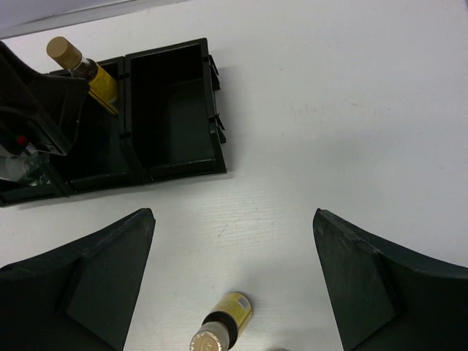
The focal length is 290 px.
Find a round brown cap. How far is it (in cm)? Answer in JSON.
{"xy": [61, 49], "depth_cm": 32.9}
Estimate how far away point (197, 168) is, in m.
0.396
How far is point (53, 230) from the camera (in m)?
0.447
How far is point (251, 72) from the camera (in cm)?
45.3
